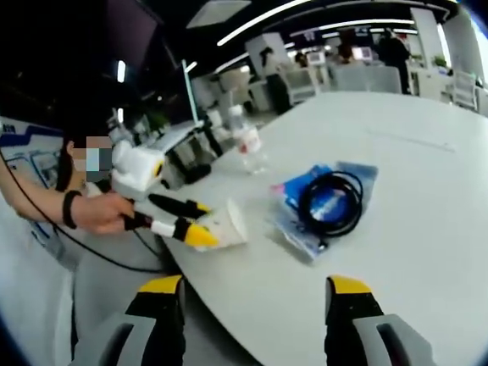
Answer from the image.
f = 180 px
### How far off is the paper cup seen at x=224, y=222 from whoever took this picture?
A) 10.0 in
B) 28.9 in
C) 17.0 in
A)

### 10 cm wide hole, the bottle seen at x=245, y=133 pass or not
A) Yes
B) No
A)

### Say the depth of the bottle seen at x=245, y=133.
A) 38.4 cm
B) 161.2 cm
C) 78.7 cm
A)

